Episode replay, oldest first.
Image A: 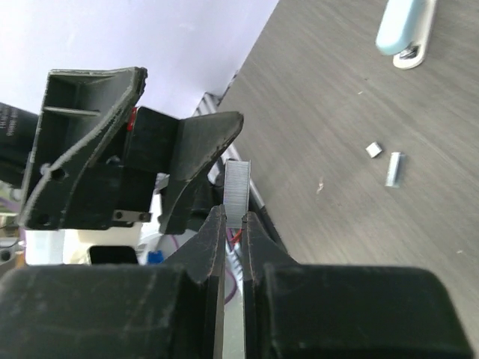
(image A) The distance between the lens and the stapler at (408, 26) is 10.8 inches.
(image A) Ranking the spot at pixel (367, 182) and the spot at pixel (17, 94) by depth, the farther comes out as the spot at pixel (17, 94).
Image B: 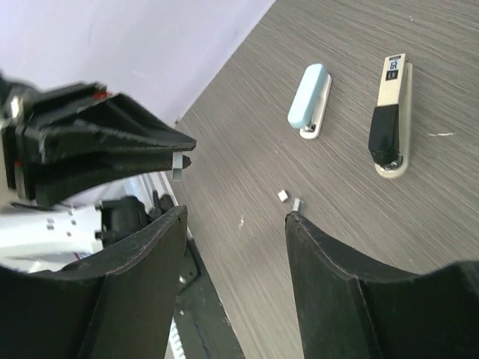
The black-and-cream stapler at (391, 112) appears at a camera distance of 12.6 inches.
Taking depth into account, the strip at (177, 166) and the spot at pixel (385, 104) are 9.6 inches apart.
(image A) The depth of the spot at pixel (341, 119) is 14.7 inches.
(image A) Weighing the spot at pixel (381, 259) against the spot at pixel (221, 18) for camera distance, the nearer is the spot at pixel (381, 259).
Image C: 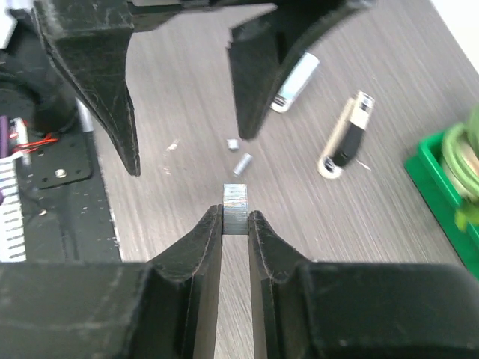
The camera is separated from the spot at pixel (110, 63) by 4.1 inches.
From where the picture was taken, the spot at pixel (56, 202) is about 14.5 inches away.
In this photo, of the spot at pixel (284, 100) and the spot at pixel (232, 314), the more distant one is the spot at pixel (284, 100).
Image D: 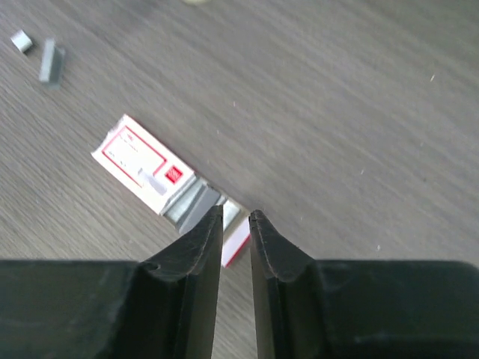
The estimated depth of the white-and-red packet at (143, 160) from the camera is 8.1 inches.
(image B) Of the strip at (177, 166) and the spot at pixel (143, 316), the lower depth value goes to the spot at pixel (143, 316).
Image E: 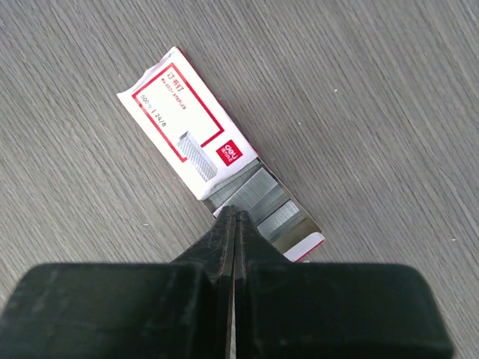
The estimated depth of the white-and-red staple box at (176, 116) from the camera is 5.7 inches.
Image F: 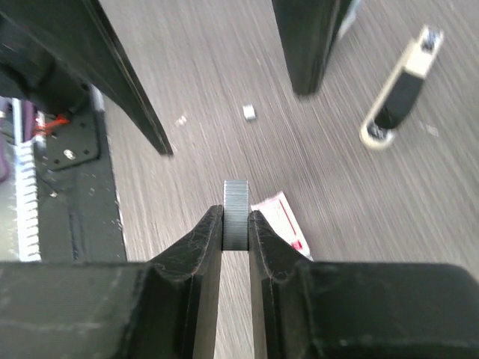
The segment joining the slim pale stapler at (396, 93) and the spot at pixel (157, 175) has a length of 10.8 inches.
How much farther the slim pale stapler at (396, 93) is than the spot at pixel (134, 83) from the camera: 7.4 inches.
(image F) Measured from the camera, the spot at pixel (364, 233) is 12.1 inches away.
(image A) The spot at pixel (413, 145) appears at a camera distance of 11.8 inches.
